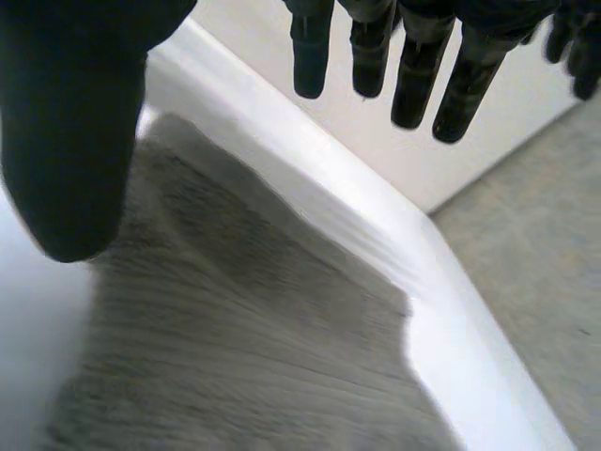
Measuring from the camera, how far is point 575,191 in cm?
64.7

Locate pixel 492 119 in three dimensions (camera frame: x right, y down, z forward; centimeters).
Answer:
(37.6, -19.7, 70.6)

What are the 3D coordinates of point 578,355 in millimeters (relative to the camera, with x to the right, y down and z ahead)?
(416, 197, 541)

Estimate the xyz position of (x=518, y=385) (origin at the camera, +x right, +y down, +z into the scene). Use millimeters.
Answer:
(305, 225, 504)

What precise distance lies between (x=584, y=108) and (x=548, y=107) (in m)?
0.067

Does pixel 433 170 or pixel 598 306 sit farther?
pixel 433 170

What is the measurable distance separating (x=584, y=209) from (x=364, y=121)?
402 millimetres

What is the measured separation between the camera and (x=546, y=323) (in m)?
0.591

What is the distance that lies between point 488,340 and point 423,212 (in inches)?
13.56

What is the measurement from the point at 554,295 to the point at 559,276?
33 mm

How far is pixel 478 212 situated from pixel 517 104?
0.220 metres

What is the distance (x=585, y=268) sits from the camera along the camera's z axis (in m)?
0.584

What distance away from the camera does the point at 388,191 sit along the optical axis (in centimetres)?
70.8

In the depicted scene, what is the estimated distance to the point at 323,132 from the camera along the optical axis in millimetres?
646

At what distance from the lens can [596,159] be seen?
25.37 inches

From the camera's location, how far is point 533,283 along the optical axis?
2.066 feet

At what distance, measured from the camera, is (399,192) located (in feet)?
2.570

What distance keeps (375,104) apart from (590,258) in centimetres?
43.0

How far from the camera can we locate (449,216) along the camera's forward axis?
81.9 cm
